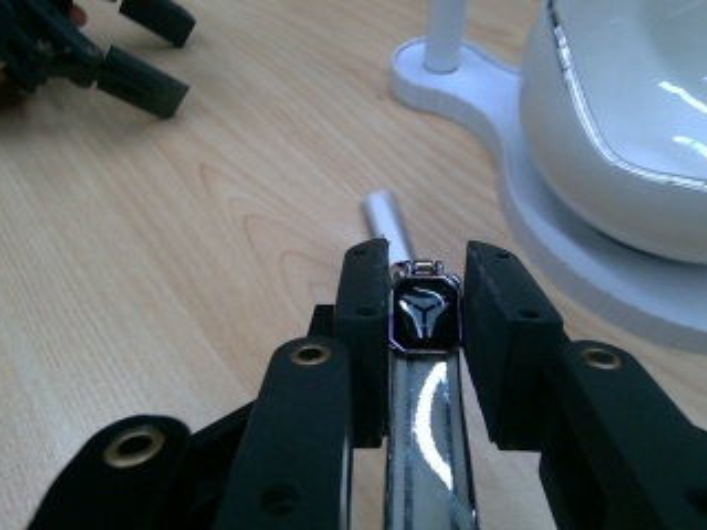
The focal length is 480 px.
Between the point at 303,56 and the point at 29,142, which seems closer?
the point at 29,142

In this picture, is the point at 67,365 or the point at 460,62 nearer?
the point at 67,365

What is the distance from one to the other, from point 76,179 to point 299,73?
138mm

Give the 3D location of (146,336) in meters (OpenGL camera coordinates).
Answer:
(-0.080, -0.028, -0.193)

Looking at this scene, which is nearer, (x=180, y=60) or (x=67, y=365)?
(x=67, y=365)

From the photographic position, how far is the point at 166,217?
231 mm

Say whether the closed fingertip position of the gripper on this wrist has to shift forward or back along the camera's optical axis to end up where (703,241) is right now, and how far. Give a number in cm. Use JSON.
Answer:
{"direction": "forward", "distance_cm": 3.1}

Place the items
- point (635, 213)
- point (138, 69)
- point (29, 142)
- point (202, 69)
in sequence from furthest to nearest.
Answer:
point (202, 69) → point (29, 142) → point (138, 69) → point (635, 213)

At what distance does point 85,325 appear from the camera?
7.81 inches

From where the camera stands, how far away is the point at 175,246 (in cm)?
22.0

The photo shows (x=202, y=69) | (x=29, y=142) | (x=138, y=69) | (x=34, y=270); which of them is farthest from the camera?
(x=202, y=69)

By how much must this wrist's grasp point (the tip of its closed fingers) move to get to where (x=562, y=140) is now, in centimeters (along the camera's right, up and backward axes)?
(5.2, 4.8, -4.2)

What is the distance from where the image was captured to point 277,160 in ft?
0.825

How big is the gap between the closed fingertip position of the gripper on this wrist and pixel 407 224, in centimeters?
11.2

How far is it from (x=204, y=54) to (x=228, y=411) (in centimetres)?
24.1

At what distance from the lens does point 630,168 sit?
0.452ft

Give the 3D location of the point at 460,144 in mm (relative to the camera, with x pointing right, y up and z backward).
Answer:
(57, 64, -251)

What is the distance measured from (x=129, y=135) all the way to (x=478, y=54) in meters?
0.203

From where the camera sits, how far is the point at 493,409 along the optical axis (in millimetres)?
80

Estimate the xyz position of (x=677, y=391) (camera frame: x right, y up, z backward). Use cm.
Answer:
(11.8, -4.6, -16.6)

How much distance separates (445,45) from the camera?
257 millimetres

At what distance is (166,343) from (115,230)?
70mm

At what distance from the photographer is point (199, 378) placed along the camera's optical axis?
0.595ft

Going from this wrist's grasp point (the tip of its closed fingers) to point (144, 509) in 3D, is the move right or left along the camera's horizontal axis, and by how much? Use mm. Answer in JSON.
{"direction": "left", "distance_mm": 39}

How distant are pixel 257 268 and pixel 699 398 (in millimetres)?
178

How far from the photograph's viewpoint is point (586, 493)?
6.1 centimetres

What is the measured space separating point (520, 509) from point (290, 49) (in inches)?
11.40
